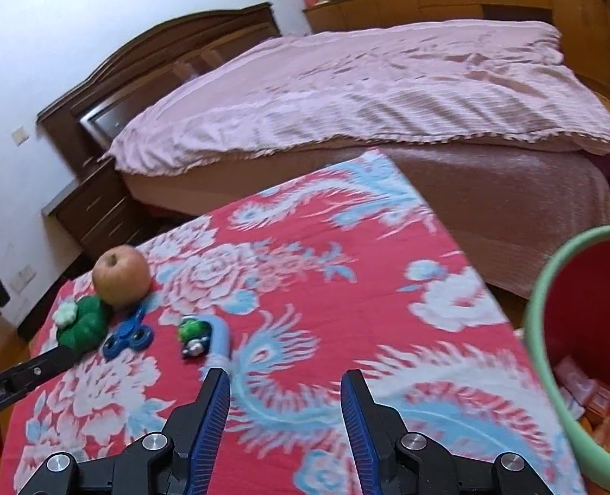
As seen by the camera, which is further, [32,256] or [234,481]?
[32,256]

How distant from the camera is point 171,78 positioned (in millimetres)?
1874

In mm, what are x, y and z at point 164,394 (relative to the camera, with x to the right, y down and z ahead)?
(-117, 120, 242)

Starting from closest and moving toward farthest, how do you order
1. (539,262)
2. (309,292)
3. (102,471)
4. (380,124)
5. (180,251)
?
(102,471) < (309,292) < (180,251) < (539,262) < (380,124)

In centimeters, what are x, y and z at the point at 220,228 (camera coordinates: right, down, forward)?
(-10.5, -2.5, 40.9)

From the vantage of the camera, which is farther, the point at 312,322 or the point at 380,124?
the point at 380,124

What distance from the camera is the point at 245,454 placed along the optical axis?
0.184 meters

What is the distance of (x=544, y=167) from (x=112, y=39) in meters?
2.307

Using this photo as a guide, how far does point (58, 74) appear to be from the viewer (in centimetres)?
138.1

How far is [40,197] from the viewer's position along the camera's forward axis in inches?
57.65

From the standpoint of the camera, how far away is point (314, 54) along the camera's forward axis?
5.347 feet

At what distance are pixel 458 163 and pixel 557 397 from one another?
1.645 ft

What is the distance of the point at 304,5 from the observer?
2758 mm

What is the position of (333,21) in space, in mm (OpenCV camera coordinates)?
(300, -2200, 2700)

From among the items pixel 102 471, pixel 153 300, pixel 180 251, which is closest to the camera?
pixel 102 471

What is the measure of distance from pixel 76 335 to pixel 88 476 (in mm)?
331

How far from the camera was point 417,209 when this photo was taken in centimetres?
31.1

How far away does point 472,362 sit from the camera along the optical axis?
0.183 meters

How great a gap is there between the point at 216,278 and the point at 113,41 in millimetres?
2179

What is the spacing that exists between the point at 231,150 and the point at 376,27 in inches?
97.93

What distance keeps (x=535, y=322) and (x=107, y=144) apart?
1993 mm

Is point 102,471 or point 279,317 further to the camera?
point 279,317

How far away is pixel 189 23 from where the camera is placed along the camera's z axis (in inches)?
75.26
